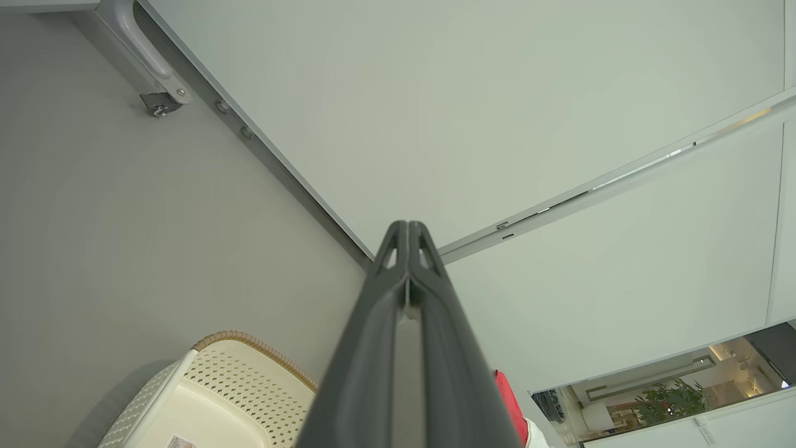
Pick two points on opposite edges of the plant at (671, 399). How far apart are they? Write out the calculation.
True size ≈ 76.9 cm
Edge pixels: (637, 410), (702, 391)
Size in the image = sqrt((702 - 637)^2 + (410 - 391)^2) = 68 px
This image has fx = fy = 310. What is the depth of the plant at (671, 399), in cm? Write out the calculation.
Distance = focal length * true size / size in the image = 310 * 76.9 / 68 = 350.6 cm
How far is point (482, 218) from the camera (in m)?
0.902
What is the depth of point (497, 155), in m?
0.788
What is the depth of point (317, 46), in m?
0.658
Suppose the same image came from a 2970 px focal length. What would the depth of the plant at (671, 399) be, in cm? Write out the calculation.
Distance = focal length * true size / size in the image = 2970 * 76.9 / 68 = 3358.7 cm
